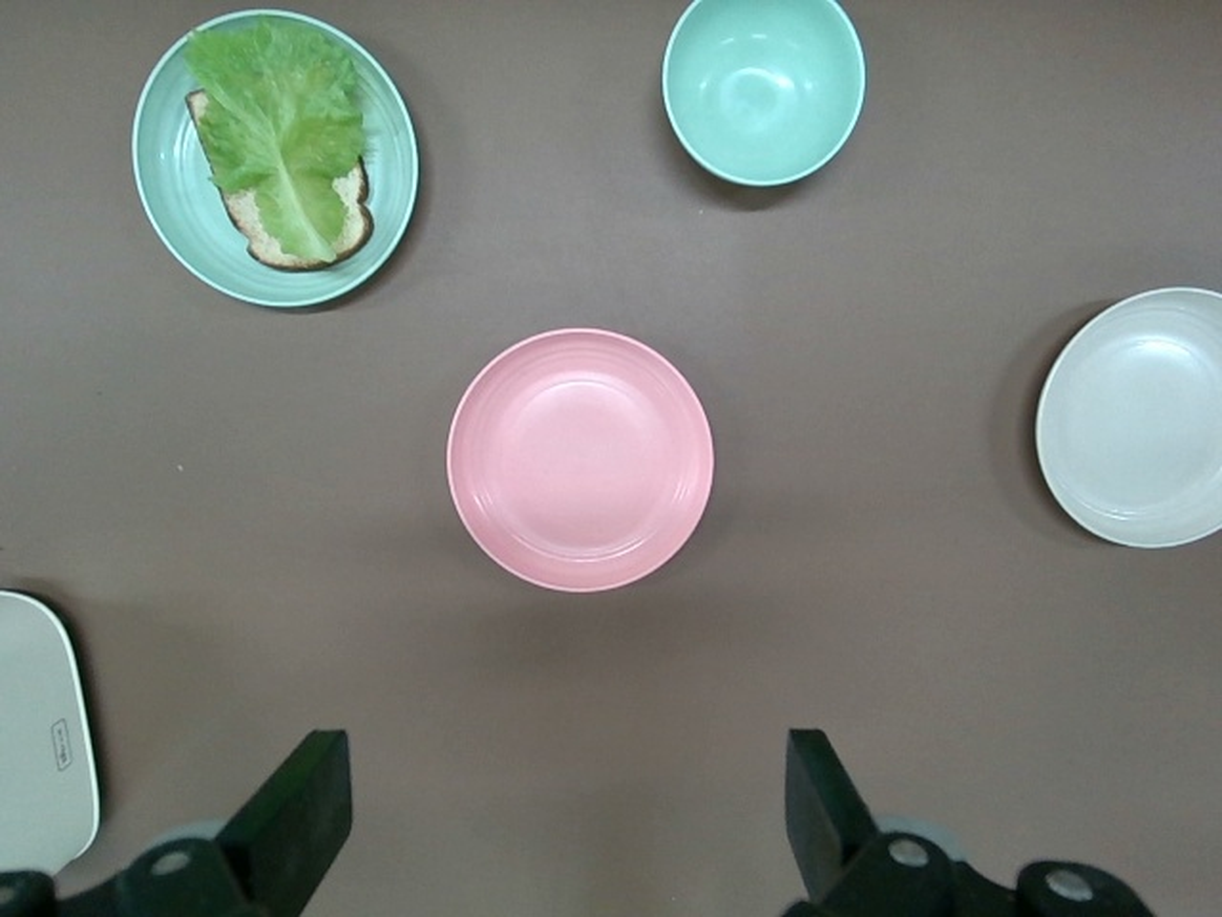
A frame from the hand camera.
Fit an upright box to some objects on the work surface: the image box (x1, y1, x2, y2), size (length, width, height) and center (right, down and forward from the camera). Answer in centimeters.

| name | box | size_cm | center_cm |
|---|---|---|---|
| mint green plate | [132, 10, 418, 308] | [20.2, 19.9, 1.8] | [-24.1, -21.4, 53.7] |
| pink plate | [447, 329, 714, 592] | [19.3, 19.3, 1.9] | [-2.3, 0.2, 56.5] |

